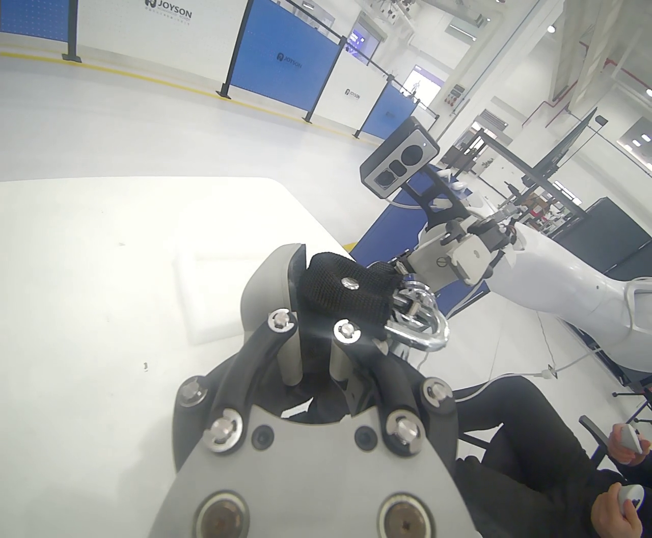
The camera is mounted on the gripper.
How far off is the spot at pixel (x=407, y=438) from whoever took this picture?
around 2.4in

Compute the norm of the vector from the spot at pixel (x=477, y=167) to the spot at pixel (x=407, y=438).
around 245.4in

From the camera's viewpoint, is the spot at pixel (x=171, y=325) closer in than the spot at pixel (x=462, y=331)? Yes or no?
yes

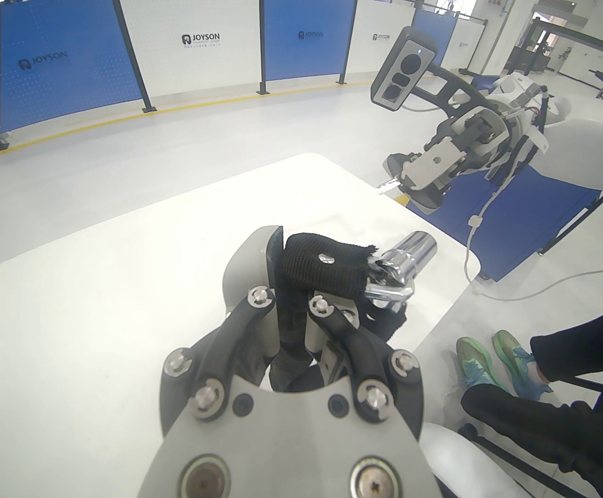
How far off is the spot at pixel (x=298, y=106) from whoever took this picture?
around 114.5in

Compute the norm of the vector from the spot at pixel (x=466, y=343) to the spot at pixel (x=225, y=191).
around 45.1in

From the camera's viewpoint, is the spot at pixel (x=65, y=77) closer in than the spot at pixel (x=461, y=88)? Yes or no?
no

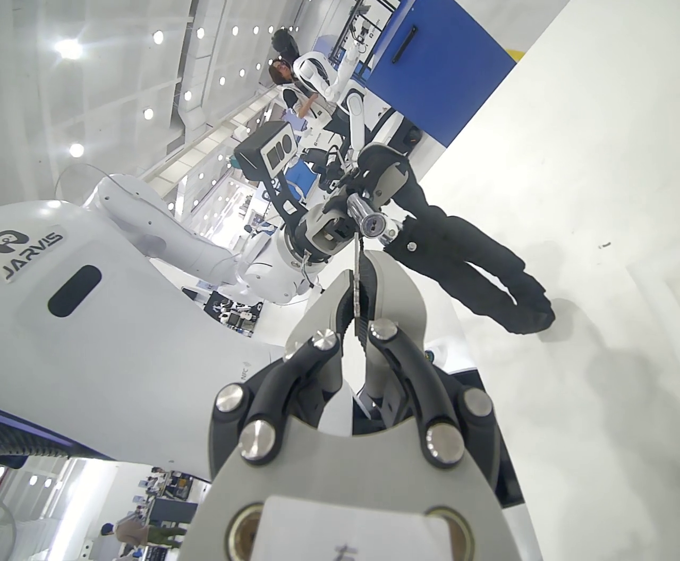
How far off is the spot at pixel (x=466, y=134) from whoever took this picture?
around 23.7in

Compute the norm of the vector from the spot at pixel (x=555, y=219) to the spot at pixel (x=540, y=332).
around 6.1in

From the camera's viewpoint, is the spot at pixel (x=274, y=126) closer in than the spot at pixel (x=192, y=411)? Yes or no?
yes

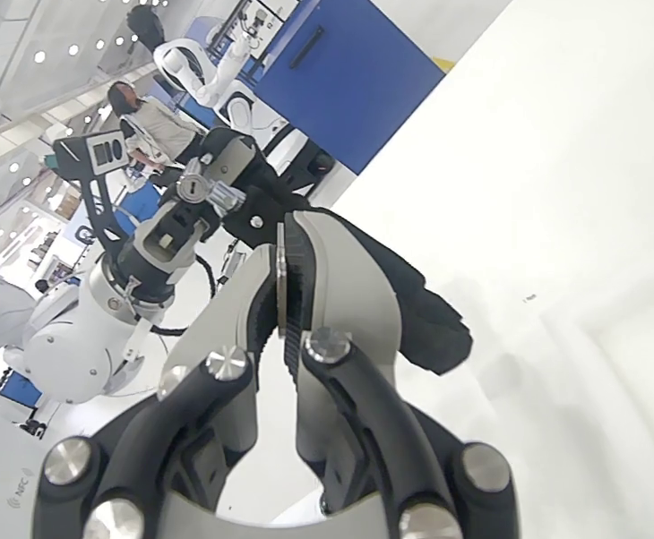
How far off is the spot at pixel (x=176, y=382) from whoever took this picture?
around 3.2in

Compute the norm of the vector from the spot at pixel (x=375, y=77) to the spot at pixel (x=364, y=61).
around 2.3in

From the camera's viewpoint, is the spot at pixel (x=364, y=61) closer in than the spot at pixel (x=485, y=377)? Yes or no?
no

